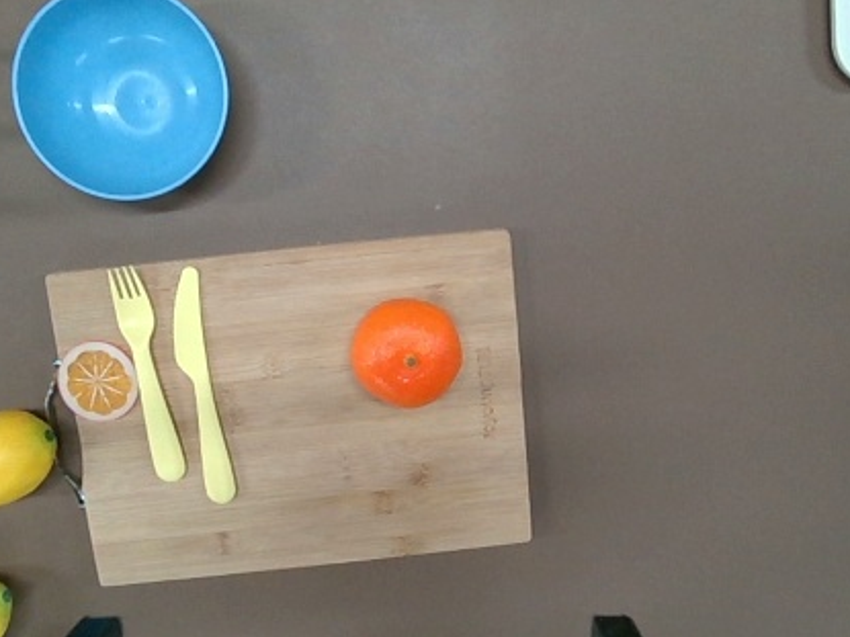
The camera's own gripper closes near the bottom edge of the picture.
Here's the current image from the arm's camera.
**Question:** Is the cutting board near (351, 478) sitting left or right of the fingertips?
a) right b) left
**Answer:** b

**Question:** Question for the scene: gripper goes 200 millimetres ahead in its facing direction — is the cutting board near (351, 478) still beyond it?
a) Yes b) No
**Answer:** a

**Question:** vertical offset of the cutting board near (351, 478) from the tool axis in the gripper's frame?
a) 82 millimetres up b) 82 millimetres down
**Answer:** b

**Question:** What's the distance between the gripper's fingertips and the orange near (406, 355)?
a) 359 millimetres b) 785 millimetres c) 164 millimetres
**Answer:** a

